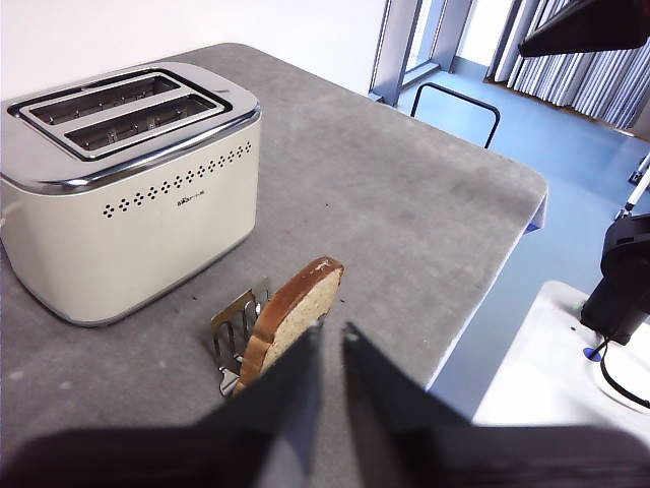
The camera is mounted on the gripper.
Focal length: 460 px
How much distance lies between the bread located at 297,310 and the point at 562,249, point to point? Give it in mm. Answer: 2090mm
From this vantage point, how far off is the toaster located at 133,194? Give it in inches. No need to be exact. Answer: 15in
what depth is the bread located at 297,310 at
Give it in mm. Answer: 333mm
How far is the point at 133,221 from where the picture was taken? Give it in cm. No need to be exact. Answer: 39cm
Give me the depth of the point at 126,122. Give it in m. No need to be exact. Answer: 0.43m
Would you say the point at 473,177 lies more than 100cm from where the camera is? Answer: no
